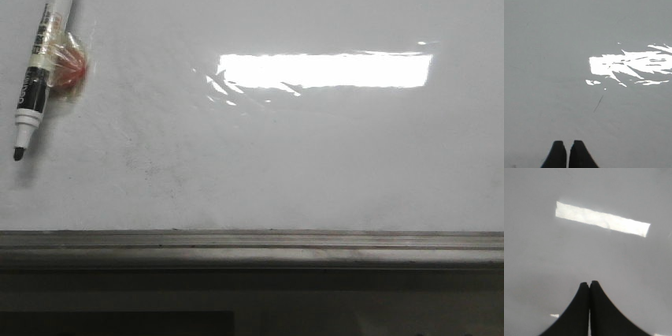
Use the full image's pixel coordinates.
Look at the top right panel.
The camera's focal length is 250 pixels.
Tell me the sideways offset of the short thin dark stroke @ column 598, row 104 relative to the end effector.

Close to 2.8 centimetres right.

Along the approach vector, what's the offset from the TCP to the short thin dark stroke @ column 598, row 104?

9.9 centimetres ahead.

